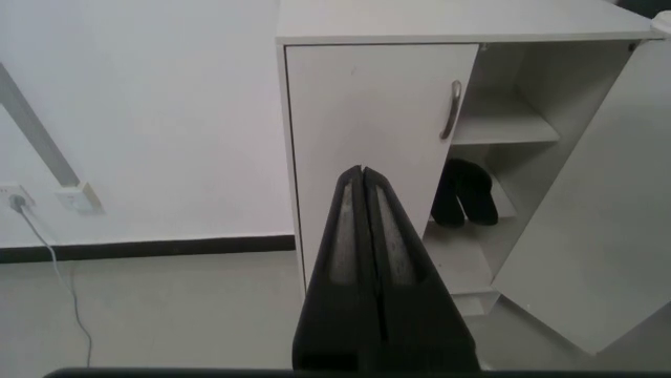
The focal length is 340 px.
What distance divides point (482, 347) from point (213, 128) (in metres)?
0.89

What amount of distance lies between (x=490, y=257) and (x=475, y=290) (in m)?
0.09

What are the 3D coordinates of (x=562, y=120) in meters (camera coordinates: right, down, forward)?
(0.413, -0.132, 0.620)

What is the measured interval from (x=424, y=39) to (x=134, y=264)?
41.13 inches

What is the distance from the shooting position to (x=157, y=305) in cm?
97.2

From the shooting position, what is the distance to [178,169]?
0.86m

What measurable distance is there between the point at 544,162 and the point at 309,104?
0.50m

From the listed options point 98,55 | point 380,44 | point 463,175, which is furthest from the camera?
point 463,175

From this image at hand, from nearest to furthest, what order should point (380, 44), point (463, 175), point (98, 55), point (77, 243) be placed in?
point (380, 44) < point (98, 55) < point (463, 175) < point (77, 243)

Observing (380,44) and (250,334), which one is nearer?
(380,44)

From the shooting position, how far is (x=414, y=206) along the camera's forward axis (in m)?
0.62

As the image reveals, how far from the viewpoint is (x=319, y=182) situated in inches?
21.69

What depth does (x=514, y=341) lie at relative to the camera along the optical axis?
947 mm

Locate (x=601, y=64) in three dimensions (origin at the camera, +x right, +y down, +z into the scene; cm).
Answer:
(41.3, -19.9, 53.0)

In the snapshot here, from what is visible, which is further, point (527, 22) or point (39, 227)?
point (39, 227)

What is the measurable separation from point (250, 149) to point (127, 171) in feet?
1.03

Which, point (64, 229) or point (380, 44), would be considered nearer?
point (380, 44)

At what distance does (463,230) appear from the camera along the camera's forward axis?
0.99 metres

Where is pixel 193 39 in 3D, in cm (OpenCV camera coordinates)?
(-26.8, -29.3, 65.6)

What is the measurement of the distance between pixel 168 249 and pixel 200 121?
0.48 meters

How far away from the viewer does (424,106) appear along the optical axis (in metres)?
0.48

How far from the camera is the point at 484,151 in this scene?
89.5 centimetres

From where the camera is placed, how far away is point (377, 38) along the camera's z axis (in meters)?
0.40
